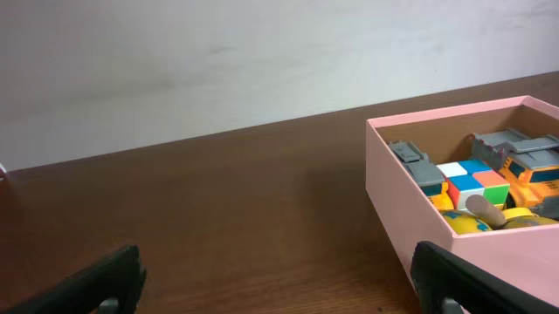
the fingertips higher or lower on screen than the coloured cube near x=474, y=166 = lower
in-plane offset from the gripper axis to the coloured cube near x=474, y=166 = right by 21.5 centimeters and down by 7.3 centimeters
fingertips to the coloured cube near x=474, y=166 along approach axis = 20.4 centimeters
